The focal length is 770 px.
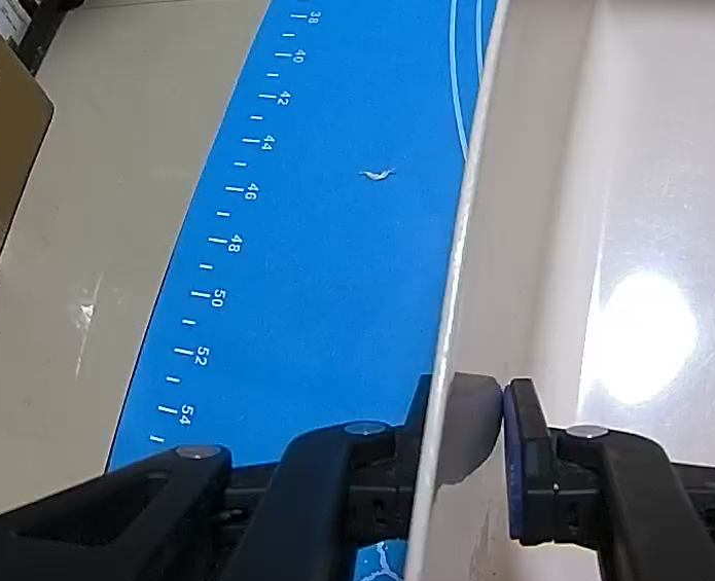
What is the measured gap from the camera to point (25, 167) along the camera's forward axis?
86.9 centimetres

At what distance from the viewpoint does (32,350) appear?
0.781m

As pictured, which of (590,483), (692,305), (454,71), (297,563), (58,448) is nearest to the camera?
(297,563)

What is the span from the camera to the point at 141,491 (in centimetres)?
8.4

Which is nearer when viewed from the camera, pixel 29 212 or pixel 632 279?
pixel 632 279

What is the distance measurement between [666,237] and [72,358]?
2.231 feet

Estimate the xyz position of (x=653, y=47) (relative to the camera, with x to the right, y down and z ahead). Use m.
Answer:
(0.105, -0.086, 0.250)

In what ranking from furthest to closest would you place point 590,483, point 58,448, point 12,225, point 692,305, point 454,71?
1. point 12,225
2. point 58,448
3. point 454,71
4. point 692,305
5. point 590,483

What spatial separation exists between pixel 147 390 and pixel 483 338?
14.5 centimetres

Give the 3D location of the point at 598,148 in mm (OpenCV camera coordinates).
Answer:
(77, -45, 235)

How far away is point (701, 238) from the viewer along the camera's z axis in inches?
8.59

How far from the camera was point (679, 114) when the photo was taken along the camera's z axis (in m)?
0.237

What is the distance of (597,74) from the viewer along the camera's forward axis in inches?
9.60

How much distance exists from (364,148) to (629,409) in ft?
0.402

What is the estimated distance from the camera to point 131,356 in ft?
2.477

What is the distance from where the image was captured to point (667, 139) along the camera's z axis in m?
0.234

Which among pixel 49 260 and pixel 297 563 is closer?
pixel 297 563

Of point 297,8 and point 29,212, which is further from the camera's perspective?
point 29,212

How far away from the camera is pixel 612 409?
0.673ft

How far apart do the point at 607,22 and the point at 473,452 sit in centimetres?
19.3

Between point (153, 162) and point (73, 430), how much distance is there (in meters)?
0.311

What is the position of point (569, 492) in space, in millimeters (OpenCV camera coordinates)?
(26, 26, 92)
